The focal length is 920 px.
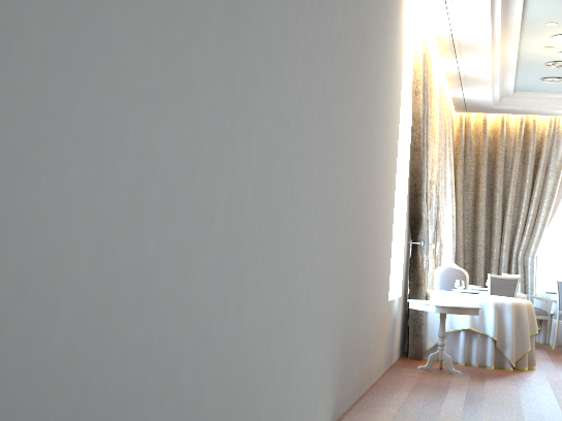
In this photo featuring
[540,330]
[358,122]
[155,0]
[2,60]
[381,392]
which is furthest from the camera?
[540,330]

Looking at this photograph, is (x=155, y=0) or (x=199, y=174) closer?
(x=155, y=0)

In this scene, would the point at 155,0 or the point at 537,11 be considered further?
the point at 537,11

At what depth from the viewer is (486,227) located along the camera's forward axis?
17857mm

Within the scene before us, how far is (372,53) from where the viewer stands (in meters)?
7.87

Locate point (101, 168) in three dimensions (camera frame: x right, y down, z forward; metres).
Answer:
(-0.51, -0.12, 2.58)

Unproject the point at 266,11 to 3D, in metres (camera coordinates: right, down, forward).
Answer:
(-0.07, -0.93, 4.27)

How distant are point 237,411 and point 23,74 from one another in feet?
8.24

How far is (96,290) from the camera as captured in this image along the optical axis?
2609mm

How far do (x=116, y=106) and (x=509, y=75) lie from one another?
13206 mm

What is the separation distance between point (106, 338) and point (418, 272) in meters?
9.58

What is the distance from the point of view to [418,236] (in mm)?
12103

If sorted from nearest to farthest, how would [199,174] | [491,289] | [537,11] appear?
[199,174]
[537,11]
[491,289]

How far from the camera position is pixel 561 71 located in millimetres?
14707

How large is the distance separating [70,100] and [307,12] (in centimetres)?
303

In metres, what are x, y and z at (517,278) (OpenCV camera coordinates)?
(3.35, 0.95, 13.67)

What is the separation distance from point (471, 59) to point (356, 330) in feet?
20.5

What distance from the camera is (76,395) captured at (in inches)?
99.8

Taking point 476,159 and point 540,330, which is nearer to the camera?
point 540,330

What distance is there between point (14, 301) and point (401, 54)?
8.41 metres

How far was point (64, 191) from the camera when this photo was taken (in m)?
2.36

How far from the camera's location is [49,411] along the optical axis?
2.37 m

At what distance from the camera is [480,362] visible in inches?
463
